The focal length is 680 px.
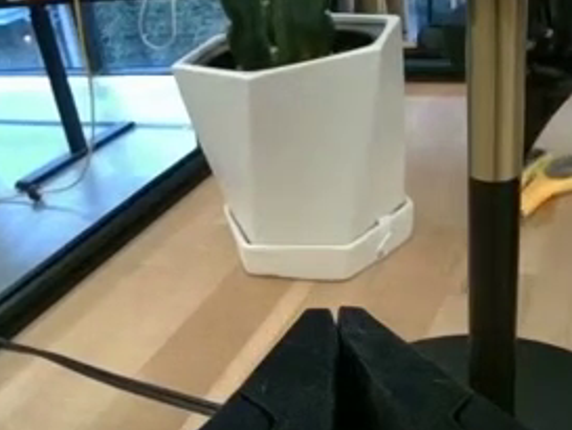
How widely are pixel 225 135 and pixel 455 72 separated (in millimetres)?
452

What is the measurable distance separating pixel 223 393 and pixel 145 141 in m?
3.08

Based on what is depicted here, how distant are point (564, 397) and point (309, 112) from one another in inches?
7.65

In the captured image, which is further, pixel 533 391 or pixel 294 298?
pixel 294 298

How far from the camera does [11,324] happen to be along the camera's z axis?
414mm

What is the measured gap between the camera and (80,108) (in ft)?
12.00

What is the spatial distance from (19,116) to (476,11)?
4.09 metres

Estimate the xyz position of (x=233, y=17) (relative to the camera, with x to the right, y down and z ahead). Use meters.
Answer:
(-0.031, -0.116, 0.401)

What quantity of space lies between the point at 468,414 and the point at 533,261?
37.9cm

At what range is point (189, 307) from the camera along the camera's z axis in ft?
1.39

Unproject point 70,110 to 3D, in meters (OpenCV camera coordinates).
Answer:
(-1.011, -0.490, 3.157)

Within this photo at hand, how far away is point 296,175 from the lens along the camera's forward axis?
0.40m

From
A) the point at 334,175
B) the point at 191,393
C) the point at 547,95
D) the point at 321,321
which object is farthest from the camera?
the point at 547,95

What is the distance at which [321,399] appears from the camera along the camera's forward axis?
7.3 cm

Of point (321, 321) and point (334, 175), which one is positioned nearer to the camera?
point (321, 321)

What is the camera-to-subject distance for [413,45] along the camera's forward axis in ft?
2.97

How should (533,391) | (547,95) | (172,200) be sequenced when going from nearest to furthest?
(533,391)
(547,95)
(172,200)

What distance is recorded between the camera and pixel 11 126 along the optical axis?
372.9 centimetres

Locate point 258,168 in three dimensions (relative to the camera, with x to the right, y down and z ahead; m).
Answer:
(-0.016, -0.027, 0.401)

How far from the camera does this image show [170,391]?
0.34 meters

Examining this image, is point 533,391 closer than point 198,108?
Yes

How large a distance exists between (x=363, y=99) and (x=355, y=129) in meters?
0.02

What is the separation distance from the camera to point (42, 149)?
3337 millimetres
